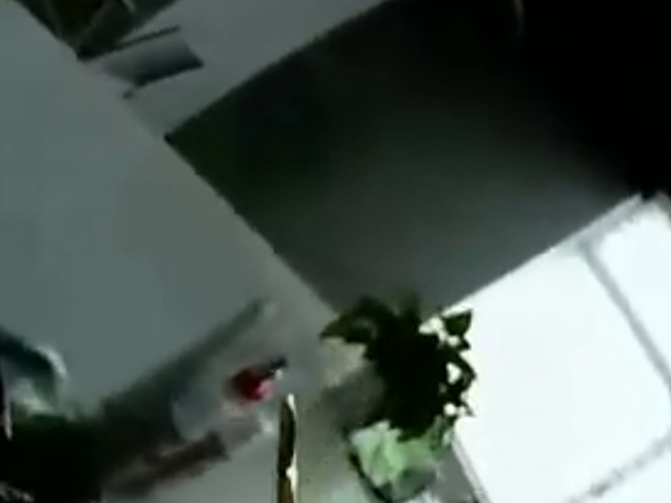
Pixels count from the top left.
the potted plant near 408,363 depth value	1168 mm.
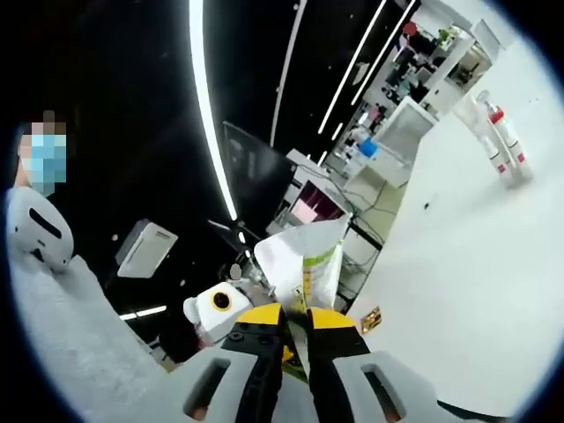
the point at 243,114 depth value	2546 mm.
